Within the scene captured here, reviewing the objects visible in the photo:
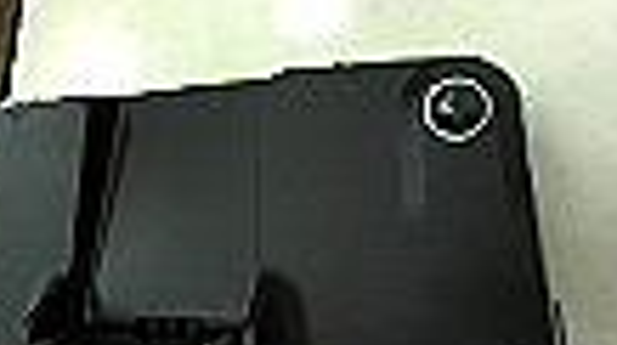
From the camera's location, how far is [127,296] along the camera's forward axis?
0.482m

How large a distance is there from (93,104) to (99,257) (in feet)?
0.511

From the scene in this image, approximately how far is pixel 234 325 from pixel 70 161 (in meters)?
0.233

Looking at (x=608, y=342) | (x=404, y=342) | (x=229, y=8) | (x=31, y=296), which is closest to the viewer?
(x=404, y=342)

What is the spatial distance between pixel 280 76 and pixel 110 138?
0.652ft

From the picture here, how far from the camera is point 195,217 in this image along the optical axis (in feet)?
1.546

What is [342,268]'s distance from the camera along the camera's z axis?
41.6cm

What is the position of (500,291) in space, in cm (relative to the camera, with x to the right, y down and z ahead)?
(14.3, 8.9, 39.0)

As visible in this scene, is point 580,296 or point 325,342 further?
point 580,296

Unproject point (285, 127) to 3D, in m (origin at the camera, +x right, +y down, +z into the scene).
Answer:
(-0.020, -0.040, 0.451)

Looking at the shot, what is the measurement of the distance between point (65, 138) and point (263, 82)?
215mm

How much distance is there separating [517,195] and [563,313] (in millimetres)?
322

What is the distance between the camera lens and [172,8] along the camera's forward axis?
2.666ft

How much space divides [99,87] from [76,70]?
50 millimetres

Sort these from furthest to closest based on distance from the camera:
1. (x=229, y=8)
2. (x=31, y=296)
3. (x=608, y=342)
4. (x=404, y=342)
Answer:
(x=229, y=8) → (x=608, y=342) → (x=31, y=296) → (x=404, y=342)

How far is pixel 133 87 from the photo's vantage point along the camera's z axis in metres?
0.824

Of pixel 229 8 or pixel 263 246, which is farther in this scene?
pixel 229 8

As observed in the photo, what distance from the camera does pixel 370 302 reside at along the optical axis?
1.340 ft

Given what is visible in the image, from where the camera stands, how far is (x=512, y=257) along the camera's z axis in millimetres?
391

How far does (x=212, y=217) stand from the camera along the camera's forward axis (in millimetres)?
465

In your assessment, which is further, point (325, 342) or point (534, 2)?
point (534, 2)

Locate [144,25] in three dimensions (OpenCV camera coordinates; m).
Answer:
(-0.269, -0.242, 0.821)

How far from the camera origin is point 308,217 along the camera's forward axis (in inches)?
16.86
